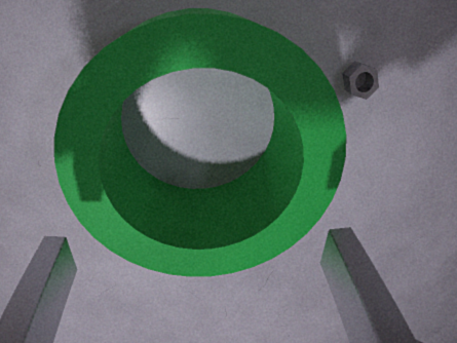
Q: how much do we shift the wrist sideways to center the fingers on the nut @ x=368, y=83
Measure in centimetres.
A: Right 8.7 centimetres
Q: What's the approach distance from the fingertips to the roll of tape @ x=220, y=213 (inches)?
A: 2.1 inches
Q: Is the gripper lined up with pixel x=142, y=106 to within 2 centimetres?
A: Nope
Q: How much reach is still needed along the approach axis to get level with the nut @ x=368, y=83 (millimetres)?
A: 75 millimetres
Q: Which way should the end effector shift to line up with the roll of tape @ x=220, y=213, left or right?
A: Right
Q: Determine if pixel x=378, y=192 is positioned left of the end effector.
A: Nope
